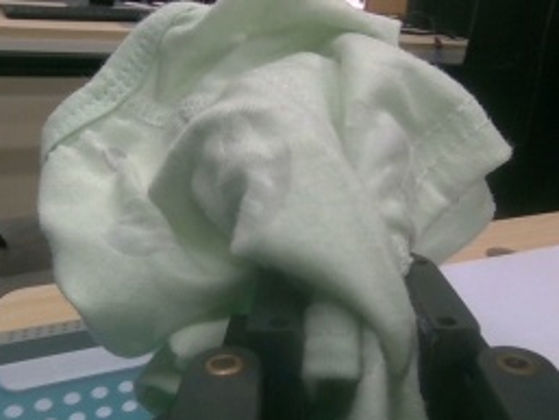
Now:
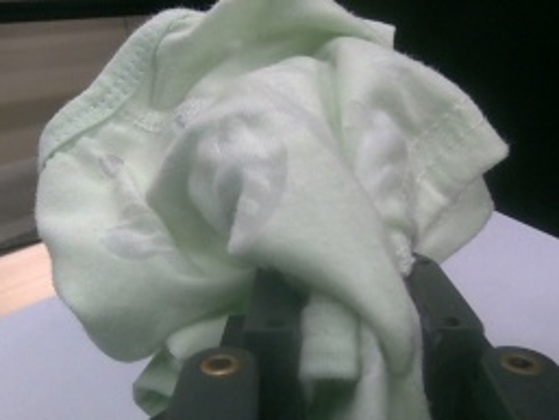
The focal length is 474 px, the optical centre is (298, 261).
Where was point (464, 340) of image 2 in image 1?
on the gripper
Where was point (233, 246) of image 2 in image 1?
moved
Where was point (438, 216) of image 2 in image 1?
moved
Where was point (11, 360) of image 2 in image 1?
hidden
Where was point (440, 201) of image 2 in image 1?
moved
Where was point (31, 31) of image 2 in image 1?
hidden
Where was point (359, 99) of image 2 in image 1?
moved
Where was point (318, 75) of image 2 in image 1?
moved
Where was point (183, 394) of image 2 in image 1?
on the gripper
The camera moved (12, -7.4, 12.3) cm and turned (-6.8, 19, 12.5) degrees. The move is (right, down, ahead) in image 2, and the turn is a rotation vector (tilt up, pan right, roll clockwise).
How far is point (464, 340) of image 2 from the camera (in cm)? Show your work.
Same point in image 1: it moves with the camera, so can't triangulate
Depth ≈ 7.7 cm
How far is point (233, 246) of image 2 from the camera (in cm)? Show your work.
Same point in image 1: it moved, so can't triangulate
Depth ≈ 8.6 cm
